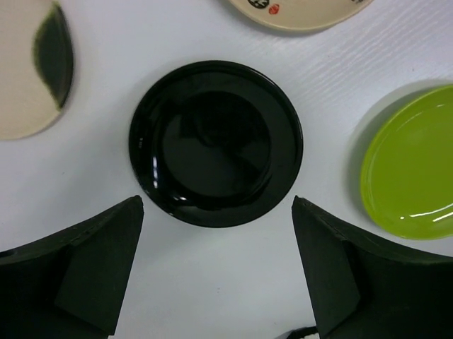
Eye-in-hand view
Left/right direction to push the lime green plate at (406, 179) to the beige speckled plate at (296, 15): left.
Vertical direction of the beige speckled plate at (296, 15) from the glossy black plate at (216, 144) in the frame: up
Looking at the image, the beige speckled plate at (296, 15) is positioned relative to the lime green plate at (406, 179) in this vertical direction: up.
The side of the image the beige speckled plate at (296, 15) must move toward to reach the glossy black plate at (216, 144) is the left.
